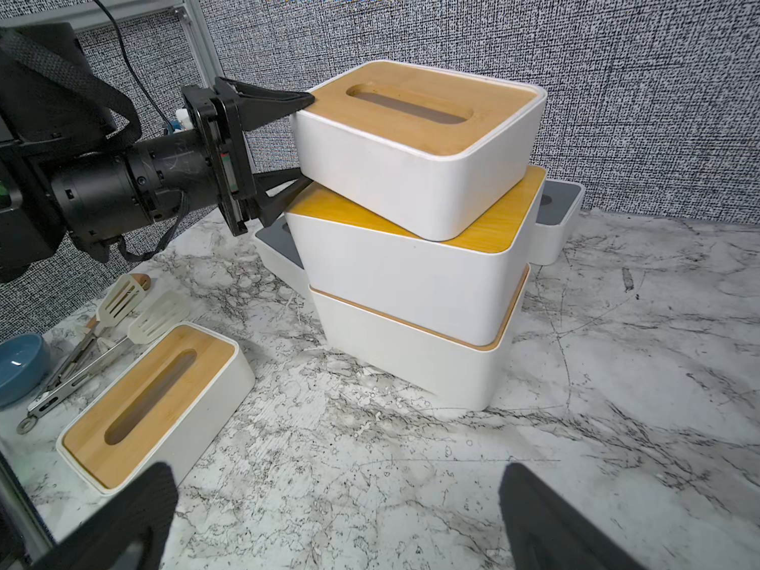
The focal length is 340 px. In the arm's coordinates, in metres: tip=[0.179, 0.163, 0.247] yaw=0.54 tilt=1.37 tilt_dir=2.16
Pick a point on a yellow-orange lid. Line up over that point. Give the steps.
Yellow-orange lid: at (488, 236)
Spot straight below the gripper: below the image
Offset right in the image ~ 0.097 m
Offset up in the image ~ 0.169 m
Image right, in the arm's axes = (cos(yaw), sin(yaw)) = (cos(0.54), sin(0.54)) = (0.858, 0.514)
Image up, in the arm's axes = (-sin(yaw), cos(yaw)) = (-0.514, 0.858)
Move = offset right * image right + offset up * image up = 0.097 * (0.858, 0.514) + 0.169 * (-0.514, 0.858) = (-0.004, 0.195) m
Goal = tip + move = (0.179, 0.163) + (-0.004, 0.195) = (0.175, 0.358) m
Length of the move = sqrt((-0.004)**2 + 0.195**2) = 0.195 m
Lined up before moving (within 0.02 m)? 0.195 >= 0.02, so no
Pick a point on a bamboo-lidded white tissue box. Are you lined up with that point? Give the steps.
Bamboo-lidded white tissue box: at (414, 139)
Spot straight below the gripper: below the image
Offset right in the image ~ 0.053 m
Offset up in the image ~ 0.190 m
Image right, in the arm's axes = (cos(yaw), sin(yaw)) = (cos(0.54), sin(0.54)) = (0.858, 0.514)
Image up, in the arm's axes = (-sin(yaw), cos(yaw)) = (-0.514, 0.858)
Move = offset right * image right + offset up * image up = 0.053 * (0.858, 0.514) + 0.190 * (-0.514, 0.858) = (-0.052, 0.190) m
Goal = tip + move = (0.179, 0.163) + (-0.052, 0.190) = (0.127, 0.353) m
Length of the move = sqrt((-0.052)**2 + 0.190**2) = 0.197 m
Lined up (within 0.02 m)? 0.197 >= 0.02, so no
